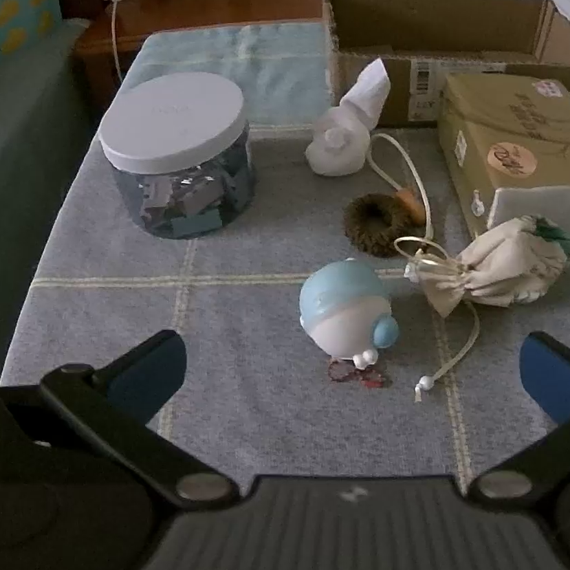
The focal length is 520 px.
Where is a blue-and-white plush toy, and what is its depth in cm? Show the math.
Pixel: (346, 315)
Edges: (312, 274), (386, 348)
Apparent span = √((386 − 312)² + (348 − 274)²) = 105 px
Physical span ≈ 5.1 cm
Depth = focal length × physical span ÷ apparent span = 520 × 5.1 ÷ 105 = 25.3 cm
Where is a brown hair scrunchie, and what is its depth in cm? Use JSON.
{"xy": [377, 219], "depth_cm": 33.5}
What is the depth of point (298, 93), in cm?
45.1
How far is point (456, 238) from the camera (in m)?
0.325
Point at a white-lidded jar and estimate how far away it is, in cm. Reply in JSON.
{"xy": [174, 135], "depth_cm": 29.1}
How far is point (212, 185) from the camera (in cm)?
31.2
